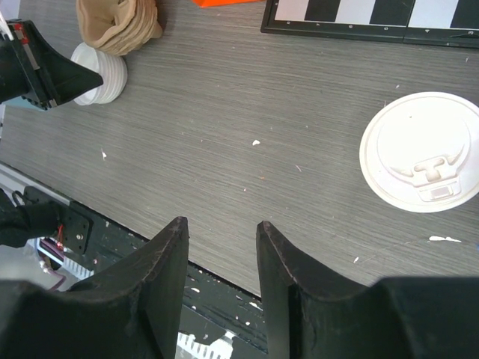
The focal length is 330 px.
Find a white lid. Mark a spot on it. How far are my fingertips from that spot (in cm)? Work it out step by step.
Where the fingertips would meet: at (221, 222), depth ≈ 14.9 cm
White lid: at (429, 146), depth ≈ 23.1 cm
Forward = object depth - fingertip depth = 23.1 - 14.9 = 8.2 cm
Right of the fingertips ≈ 14.8 cm
Down from the fingertips ≈ -4.5 cm
Distance = √(forward² + right² + down²) = √(8.2² + 14.8² + (-4.5)²) = 17.5 cm
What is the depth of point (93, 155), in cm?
56.5
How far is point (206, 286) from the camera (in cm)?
46.4
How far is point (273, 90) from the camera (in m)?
0.407
